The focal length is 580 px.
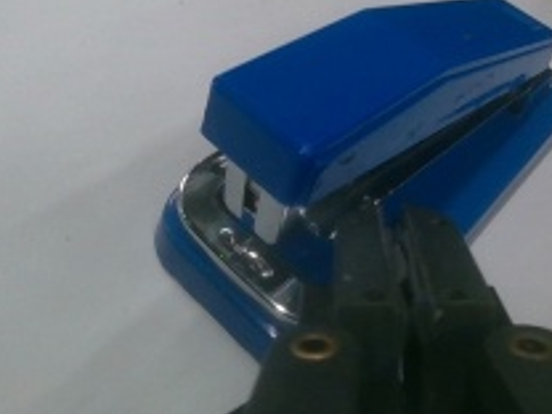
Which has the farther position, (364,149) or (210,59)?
(210,59)

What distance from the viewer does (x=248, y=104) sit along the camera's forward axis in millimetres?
94

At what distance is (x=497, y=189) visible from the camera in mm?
153

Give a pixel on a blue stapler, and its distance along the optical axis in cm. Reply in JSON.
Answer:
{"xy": [383, 102], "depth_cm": 9.9}

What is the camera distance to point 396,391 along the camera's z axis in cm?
7.5

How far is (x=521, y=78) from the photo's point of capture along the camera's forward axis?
156mm

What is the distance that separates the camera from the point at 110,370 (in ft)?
0.401

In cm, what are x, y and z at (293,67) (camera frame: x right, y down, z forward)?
(0.3, -2.4, 10.1)

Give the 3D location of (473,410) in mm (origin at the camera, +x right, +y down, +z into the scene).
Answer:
(25, 26, 71)

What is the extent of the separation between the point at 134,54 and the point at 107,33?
1.3cm

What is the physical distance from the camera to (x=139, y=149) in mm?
161

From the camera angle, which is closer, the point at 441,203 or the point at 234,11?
the point at 441,203

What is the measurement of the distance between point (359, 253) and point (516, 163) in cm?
9.3

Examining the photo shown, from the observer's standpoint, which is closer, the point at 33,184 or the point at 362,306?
the point at 362,306

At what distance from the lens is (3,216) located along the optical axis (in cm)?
14.3

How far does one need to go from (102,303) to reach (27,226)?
28 mm

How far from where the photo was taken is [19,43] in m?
0.182
